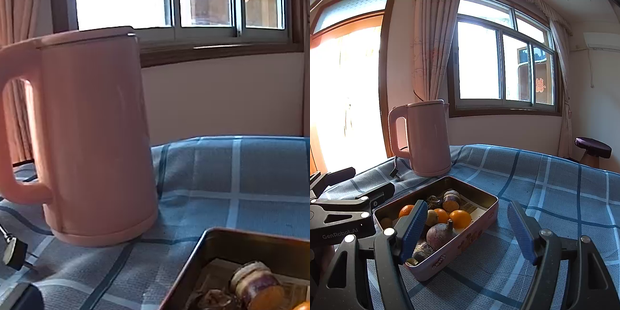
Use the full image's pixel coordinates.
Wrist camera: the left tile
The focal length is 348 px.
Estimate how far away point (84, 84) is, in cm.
31.2
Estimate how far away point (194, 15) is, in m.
1.558
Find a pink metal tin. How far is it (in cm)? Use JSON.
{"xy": [277, 249], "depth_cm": 29.7}
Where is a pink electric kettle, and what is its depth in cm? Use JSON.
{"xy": [85, 141], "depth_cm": 33.5}
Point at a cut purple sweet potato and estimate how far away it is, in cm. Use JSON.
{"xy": [257, 285], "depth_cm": 25.5}
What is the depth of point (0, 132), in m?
0.296
